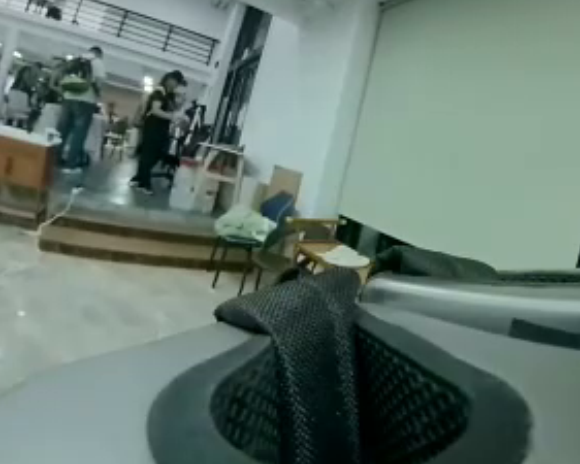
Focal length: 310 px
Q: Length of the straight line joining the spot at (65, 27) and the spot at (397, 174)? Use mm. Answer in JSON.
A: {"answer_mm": 6222}
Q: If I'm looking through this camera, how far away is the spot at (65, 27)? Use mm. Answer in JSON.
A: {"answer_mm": 4242}
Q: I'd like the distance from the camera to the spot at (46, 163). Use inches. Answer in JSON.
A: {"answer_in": 87.0}
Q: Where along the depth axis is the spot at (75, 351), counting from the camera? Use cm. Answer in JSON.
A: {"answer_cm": 134.9}
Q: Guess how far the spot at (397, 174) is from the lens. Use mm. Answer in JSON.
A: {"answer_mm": 1893}
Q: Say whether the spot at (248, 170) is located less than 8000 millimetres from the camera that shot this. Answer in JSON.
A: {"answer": true}
